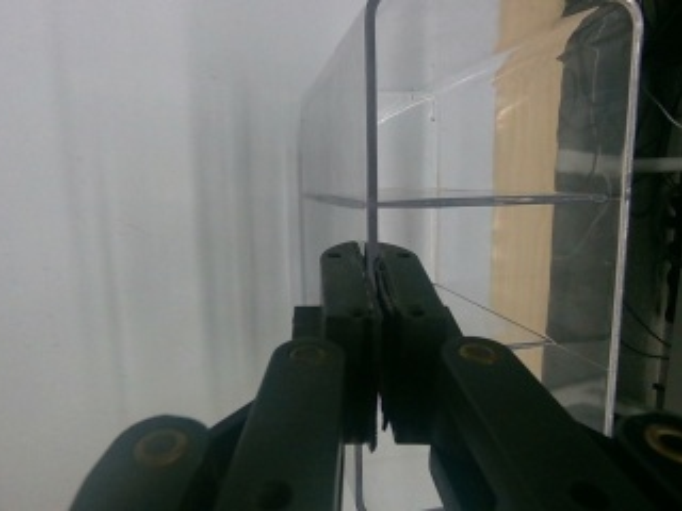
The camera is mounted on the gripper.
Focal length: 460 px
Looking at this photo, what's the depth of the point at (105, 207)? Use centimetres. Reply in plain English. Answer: The camera sees the point at (105, 207) at a depth of 18.5 centimetres.
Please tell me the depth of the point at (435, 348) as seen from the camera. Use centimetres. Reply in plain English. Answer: Along the camera's viewing axis, the point at (435, 348) is 7.9 centimetres out.
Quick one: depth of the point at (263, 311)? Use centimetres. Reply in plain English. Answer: The z-distance from the camera to the point at (263, 311) is 23.0 centimetres.
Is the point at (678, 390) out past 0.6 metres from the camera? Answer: Yes
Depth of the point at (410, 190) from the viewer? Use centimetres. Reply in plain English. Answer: In this image, the depth of the point at (410, 190) is roughly 25.4 centimetres.
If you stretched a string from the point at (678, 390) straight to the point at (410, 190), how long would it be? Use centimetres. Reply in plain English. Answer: The vector from the point at (678, 390) to the point at (410, 190) has a length of 160.2 centimetres.
